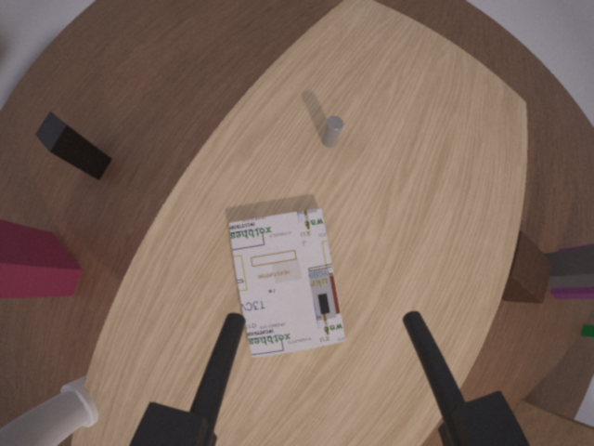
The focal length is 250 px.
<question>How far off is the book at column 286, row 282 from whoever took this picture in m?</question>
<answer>0.30 m</answer>
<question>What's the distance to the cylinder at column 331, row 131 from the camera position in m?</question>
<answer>0.31 m</answer>
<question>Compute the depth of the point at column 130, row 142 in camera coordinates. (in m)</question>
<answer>1.33 m</answer>
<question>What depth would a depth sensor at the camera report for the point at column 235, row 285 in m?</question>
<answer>0.31 m</answer>
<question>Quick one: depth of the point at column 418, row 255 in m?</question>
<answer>0.33 m</answer>
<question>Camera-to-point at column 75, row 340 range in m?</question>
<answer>1.06 m</answer>
